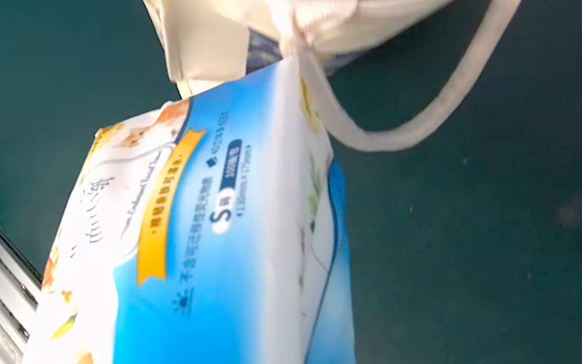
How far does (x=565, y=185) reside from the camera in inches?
16.01

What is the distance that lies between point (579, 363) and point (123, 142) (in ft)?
1.23

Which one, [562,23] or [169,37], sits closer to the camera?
[169,37]

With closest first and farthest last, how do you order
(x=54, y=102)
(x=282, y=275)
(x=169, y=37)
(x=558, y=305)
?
1. (x=282, y=275)
2. (x=169, y=37)
3. (x=558, y=305)
4. (x=54, y=102)

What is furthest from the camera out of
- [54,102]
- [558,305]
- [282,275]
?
[54,102]

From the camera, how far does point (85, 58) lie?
0.49 meters

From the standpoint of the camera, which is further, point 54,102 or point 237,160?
point 54,102

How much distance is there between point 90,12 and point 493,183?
0.45m

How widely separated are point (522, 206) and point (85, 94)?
1.424 ft

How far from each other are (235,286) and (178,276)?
14 mm

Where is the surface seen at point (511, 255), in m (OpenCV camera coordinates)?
(0.162, 0.052, 0.402)

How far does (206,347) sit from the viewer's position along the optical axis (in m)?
0.08

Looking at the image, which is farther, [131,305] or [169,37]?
[169,37]

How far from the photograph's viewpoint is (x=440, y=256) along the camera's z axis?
40.8 centimetres

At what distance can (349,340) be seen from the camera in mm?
121

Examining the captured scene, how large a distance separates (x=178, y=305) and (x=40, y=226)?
0.46 meters

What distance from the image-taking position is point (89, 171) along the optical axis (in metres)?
0.14

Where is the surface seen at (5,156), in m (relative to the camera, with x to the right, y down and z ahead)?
(-0.348, -0.028, 0.488)

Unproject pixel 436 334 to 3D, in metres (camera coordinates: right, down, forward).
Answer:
(0.107, 0.111, 0.398)

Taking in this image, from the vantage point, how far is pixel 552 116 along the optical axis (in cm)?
41.7

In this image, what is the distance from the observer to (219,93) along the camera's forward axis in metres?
0.13

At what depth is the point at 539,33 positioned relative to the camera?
0.43 m

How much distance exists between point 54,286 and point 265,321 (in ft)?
0.24
